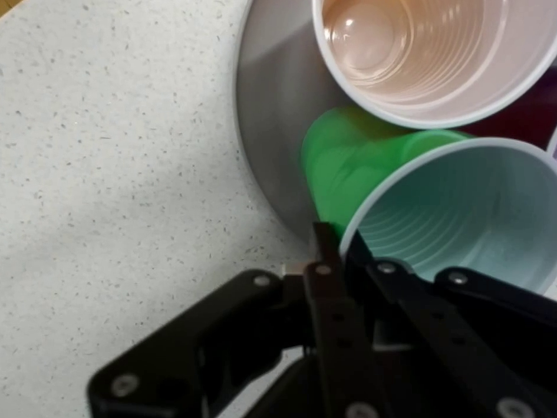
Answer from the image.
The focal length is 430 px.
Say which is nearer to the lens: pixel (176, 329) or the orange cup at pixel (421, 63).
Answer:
I'd say pixel (176, 329).
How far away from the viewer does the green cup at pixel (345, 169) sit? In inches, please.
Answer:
Its depth is about 7.1 in.
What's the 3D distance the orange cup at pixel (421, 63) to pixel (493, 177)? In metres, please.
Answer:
About 0.093 m apart.
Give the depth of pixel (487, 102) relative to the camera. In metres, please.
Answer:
I'd say 0.174 m.
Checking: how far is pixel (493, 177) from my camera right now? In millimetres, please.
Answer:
The depth is 185 mm.
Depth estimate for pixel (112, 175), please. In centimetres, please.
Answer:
It's about 27.9 cm away.
